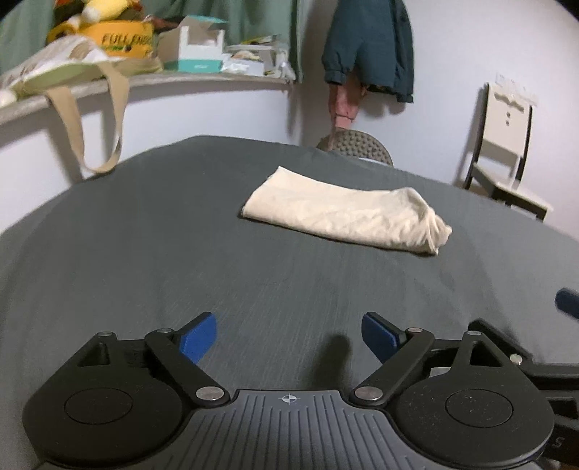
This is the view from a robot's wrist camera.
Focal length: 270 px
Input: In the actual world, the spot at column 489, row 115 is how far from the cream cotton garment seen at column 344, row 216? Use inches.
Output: 56.9in.
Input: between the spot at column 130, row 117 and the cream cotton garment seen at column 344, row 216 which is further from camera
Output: The spot at column 130, row 117.
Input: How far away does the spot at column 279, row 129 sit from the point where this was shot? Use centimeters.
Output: 110.5cm.
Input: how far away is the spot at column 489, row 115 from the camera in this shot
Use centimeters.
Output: 102.1cm.
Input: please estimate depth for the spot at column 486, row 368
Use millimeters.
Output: 61mm.
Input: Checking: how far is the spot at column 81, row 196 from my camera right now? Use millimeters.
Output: 281mm.
